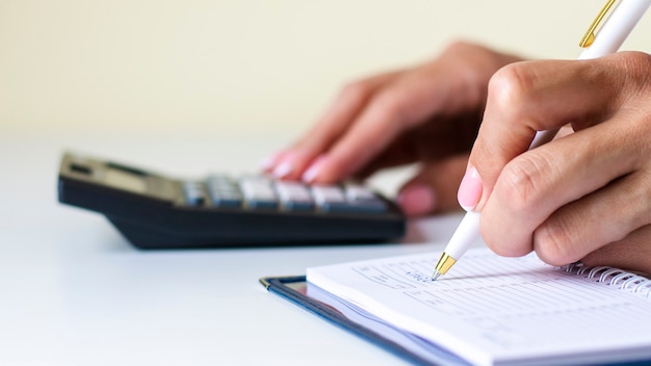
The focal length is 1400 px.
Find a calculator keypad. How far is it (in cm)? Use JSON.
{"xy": [281, 195], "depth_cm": 60.1}
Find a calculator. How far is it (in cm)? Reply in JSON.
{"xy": [227, 208], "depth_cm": 57.4}
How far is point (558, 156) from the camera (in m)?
0.438
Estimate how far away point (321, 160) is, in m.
0.671
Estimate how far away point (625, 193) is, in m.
0.448
